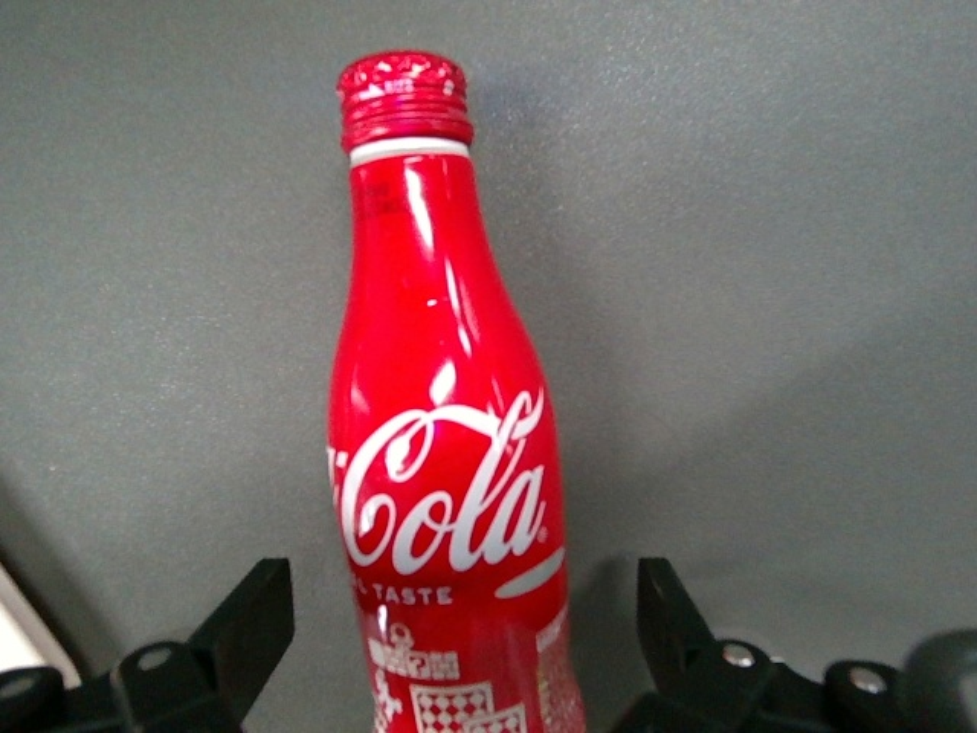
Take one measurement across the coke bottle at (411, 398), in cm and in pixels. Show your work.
Actual size ≈ 4.5 cm
Edges: (329, 407), (545, 386)
Apparent size = √((545 − 329)² + (407 − 386)²) = 217 px
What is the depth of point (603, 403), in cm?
15.9
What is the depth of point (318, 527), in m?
0.17
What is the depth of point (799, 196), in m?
0.15
